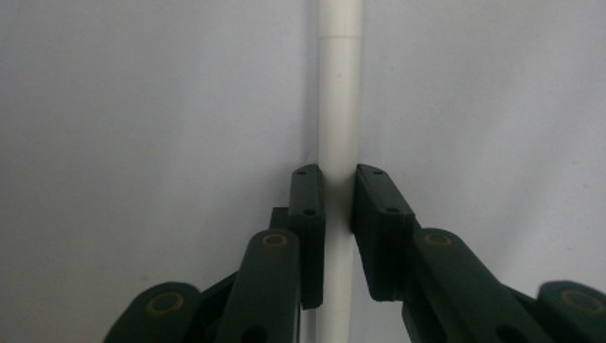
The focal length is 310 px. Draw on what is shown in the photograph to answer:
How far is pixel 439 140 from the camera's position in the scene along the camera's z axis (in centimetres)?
11.2

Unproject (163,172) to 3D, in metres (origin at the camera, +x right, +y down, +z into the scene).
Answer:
(-0.050, 0.000, 0.112)

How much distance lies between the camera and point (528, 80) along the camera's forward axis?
11.0 cm

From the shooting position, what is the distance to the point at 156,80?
0.102 m

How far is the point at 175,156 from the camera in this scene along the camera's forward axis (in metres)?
0.111

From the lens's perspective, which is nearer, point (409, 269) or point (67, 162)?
point (409, 269)

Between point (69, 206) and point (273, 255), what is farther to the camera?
point (69, 206)

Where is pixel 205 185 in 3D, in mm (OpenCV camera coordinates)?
(-36, 5, 116)

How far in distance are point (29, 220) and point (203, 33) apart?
0.092m

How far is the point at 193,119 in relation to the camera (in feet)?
0.354

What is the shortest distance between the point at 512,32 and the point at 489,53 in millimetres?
10

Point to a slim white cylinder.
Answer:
(339, 107)

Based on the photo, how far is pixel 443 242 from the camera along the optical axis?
69 millimetres

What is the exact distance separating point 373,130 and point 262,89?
0.135 feet

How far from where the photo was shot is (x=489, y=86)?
10.9 cm

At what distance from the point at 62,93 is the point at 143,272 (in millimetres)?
71

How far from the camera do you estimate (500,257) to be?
13.1cm

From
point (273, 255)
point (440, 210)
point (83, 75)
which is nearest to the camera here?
point (273, 255)
